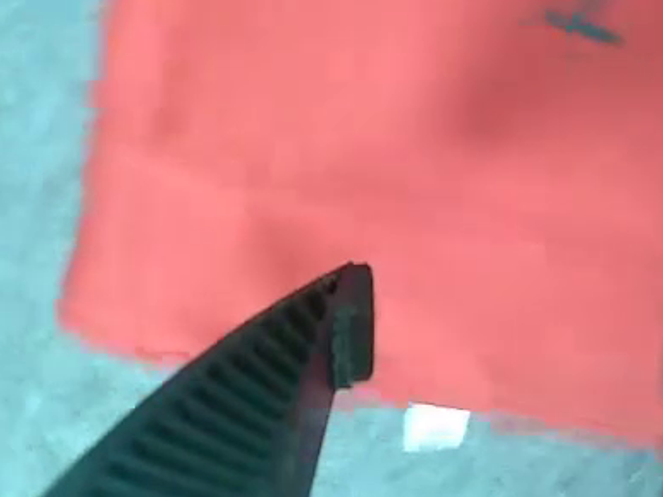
Prompt: With the gripper opened to 30mm, will the small white tag fit between the fingers? (Y/N)
Response: Y.

Prompt: What distance separates the small white tag from the camera? A rough figure will do. Tell me briefly.
Response: Looks like 204mm.

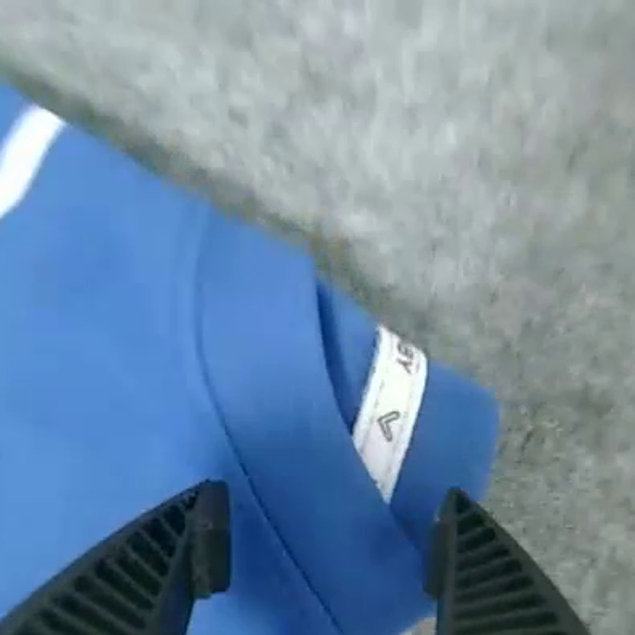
Prompt: What distance separates the collar from the camera? A rough figure will do. Tell me briefly.
Response: Looks like 134mm.

